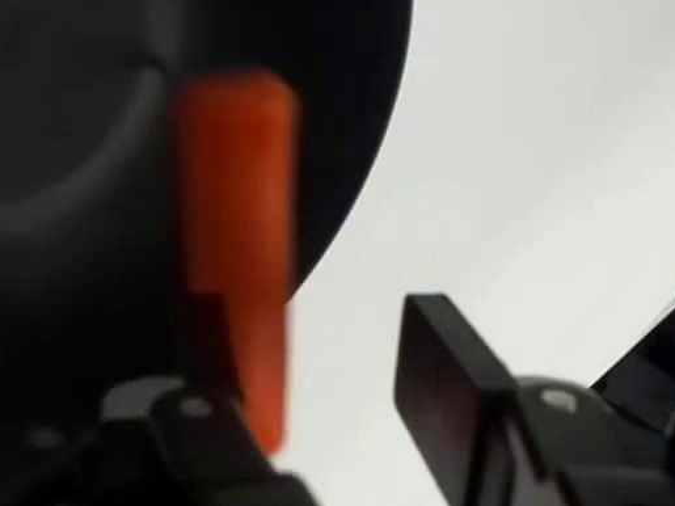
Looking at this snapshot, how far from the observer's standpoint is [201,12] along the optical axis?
0.923 feet

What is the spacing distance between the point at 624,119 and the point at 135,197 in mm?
303

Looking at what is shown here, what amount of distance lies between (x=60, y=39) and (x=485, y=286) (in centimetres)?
28.8

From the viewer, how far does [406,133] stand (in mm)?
403

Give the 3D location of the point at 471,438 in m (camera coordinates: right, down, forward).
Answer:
(0.018, 0.025, 0.134)

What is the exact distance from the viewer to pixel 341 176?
0.294m

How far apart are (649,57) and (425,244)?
15.1cm

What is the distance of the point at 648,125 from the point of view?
1.759 feet

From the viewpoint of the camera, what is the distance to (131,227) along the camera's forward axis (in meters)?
0.294

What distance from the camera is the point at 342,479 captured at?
49.0 centimetres

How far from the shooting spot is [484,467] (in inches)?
5.28

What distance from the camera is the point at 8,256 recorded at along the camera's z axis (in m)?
0.272

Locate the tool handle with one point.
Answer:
[241, 199]

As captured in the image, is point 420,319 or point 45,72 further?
point 45,72

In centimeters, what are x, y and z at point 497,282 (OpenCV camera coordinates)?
(7.8, 1.6, 50.5)

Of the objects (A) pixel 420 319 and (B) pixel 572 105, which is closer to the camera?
(A) pixel 420 319

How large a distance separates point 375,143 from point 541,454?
0.181 meters

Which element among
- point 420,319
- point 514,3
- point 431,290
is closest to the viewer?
point 420,319
